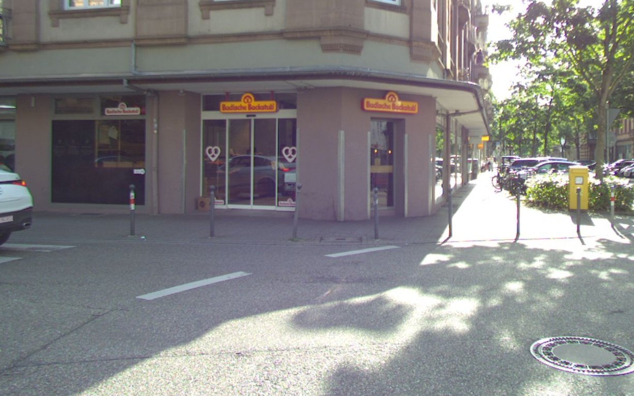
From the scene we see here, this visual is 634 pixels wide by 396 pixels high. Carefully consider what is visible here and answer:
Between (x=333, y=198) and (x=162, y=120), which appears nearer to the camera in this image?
(x=333, y=198)

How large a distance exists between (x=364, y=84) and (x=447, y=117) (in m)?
6.25

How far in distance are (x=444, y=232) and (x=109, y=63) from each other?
930cm

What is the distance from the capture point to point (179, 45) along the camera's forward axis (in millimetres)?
12861

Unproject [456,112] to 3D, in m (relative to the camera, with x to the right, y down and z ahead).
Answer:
(4.53, -2.68, 16.25)

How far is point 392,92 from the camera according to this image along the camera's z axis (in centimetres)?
1196

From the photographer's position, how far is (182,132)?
1292 cm

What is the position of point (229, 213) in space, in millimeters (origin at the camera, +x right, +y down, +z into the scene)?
(-2096, 337, 13247)

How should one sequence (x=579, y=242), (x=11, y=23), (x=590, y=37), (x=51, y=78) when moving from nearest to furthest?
1. (x=579, y=242)
2. (x=51, y=78)
3. (x=590, y=37)
4. (x=11, y=23)

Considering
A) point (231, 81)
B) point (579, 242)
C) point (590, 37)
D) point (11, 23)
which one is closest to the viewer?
point (579, 242)

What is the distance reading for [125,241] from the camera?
981 cm

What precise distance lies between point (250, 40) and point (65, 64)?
17.0 ft

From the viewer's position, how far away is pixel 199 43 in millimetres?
12720

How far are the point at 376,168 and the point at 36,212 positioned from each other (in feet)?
23.0

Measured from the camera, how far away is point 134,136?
3340 cm

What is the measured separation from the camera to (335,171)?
460 inches

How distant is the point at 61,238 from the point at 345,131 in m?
5.85

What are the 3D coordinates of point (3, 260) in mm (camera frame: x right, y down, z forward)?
(-4508, 852, 8302)

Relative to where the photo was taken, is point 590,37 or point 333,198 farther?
point 590,37

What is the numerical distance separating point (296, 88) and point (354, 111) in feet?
4.68

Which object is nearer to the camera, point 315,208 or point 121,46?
point 315,208

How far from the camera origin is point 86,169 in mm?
13918

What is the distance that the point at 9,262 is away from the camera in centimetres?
812
